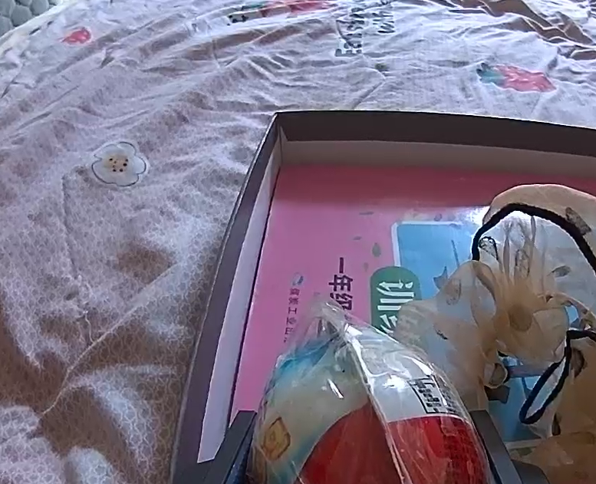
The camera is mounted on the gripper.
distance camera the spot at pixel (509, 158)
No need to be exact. Estimated at 10 in.
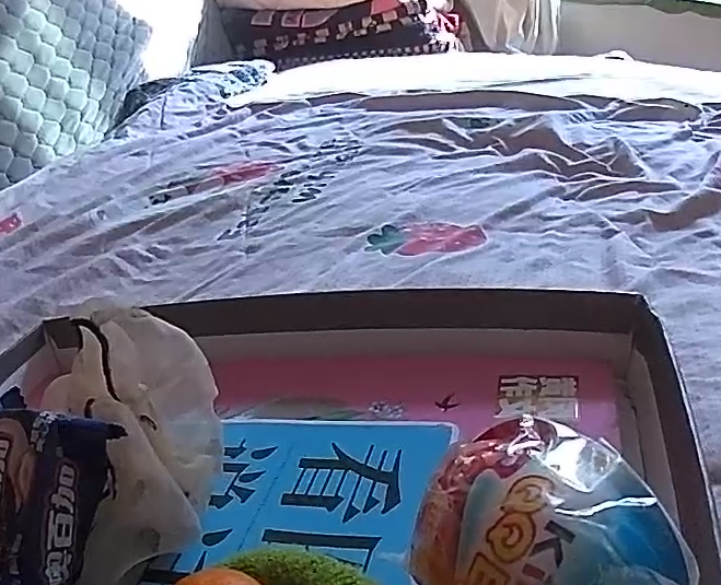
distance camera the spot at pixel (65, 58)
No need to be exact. Estimated at 46 in.
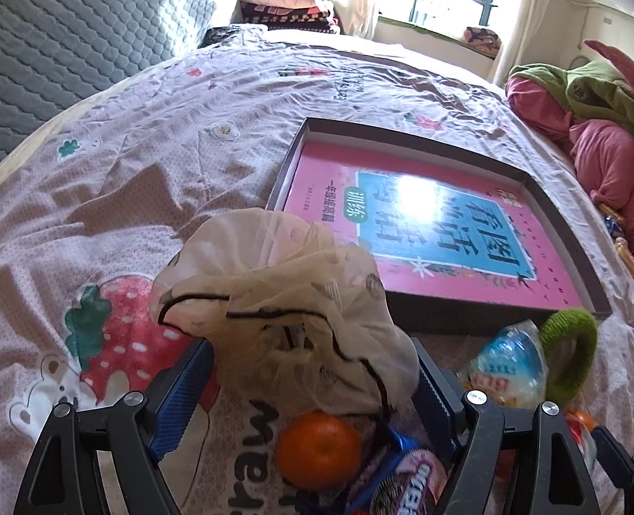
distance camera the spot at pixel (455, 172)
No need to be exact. Estimated at 12 in.
